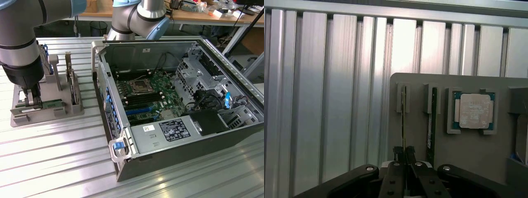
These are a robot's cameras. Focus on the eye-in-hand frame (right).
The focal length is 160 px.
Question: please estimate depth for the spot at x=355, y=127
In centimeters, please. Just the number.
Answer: 21.8

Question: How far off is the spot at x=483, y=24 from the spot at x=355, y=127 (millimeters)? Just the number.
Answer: 225

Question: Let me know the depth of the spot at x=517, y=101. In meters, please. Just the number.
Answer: 0.204

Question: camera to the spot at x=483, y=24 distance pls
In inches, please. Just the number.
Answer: 8.7

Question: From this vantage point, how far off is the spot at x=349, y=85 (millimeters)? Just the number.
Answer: 217

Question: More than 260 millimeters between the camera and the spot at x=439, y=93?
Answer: no

